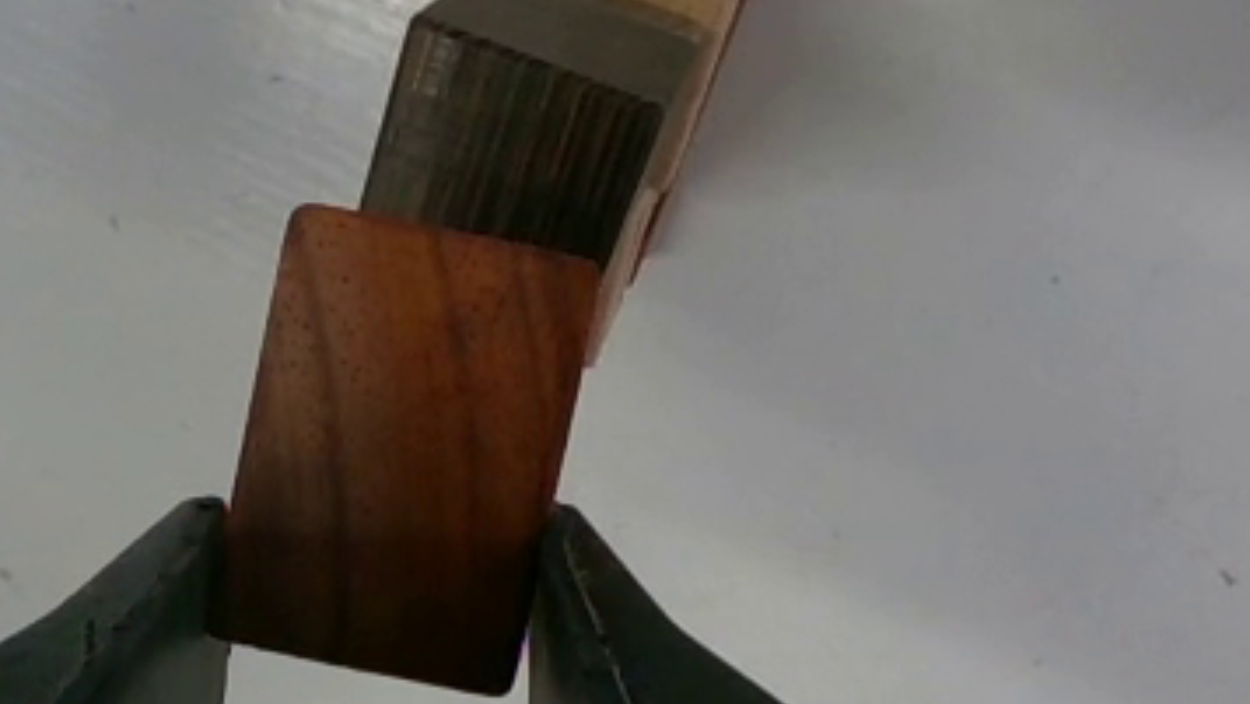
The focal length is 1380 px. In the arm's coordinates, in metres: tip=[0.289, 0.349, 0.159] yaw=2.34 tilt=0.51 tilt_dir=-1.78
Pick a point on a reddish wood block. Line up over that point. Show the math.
Reddish wood block: at (425, 344)
Going straight down, the gripper lands at: (377, 534)
Error right in the image ≈ 0.008 m
Error up in the image ≈ 0.027 m
Image right, in the arm's axes = (cos(yaw), sin(yaw)) = (cos(2.34), sin(2.34)) = (-0.696, 0.718)
Image up, in the arm's axes = (-sin(yaw), cos(yaw)) = (-0.718, -0.696)
Move = error right × image right + error up × image up = 0.008 × (-0.696, 0.718) + 0.027 × (-0.718, -0.696) = (-0.025, -0.013) m
Goal = tip + move = (0.289, 0.349) + (-0.025, -0.013) = (0.264, 0.336) m
Length of the move = √((-0.025)² + (-0.013)²) = 0.028 m
Already lined up (within 0.02 m)? 0.028 ≥ 0.02, so no
